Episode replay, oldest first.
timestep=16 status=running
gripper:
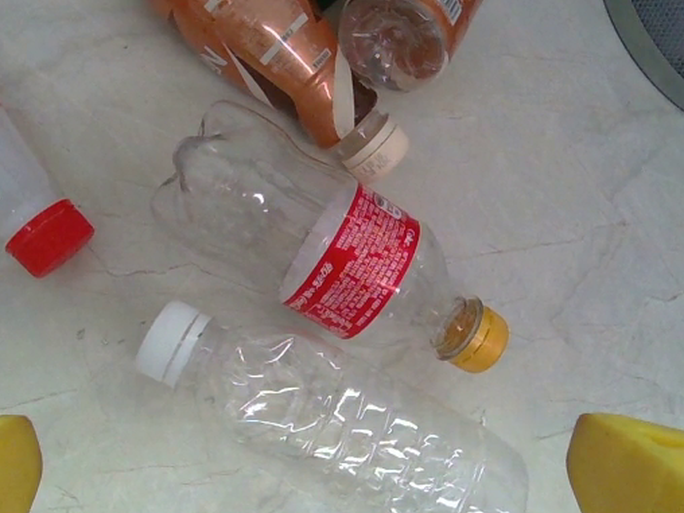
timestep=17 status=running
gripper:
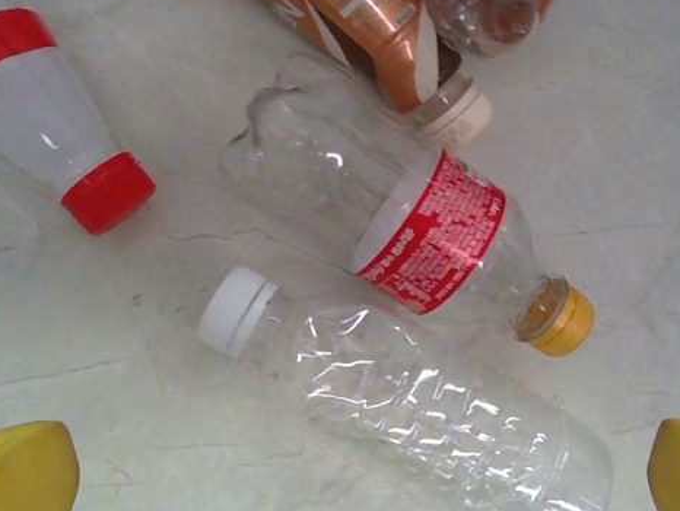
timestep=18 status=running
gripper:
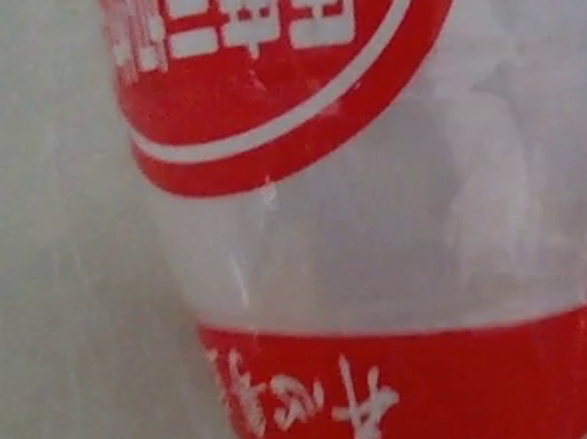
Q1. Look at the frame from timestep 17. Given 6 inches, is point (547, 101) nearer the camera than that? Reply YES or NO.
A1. NO.

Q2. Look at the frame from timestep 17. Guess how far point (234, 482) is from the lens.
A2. 8.7 inches.

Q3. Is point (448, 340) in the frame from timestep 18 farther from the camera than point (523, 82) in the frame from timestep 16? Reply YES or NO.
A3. NO.

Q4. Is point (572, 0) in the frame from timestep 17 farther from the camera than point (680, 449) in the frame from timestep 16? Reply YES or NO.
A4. YES.

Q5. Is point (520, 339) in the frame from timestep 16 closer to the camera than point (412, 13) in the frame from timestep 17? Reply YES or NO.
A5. NO.

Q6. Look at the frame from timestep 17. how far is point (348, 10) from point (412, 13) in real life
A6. 1.1 inches.

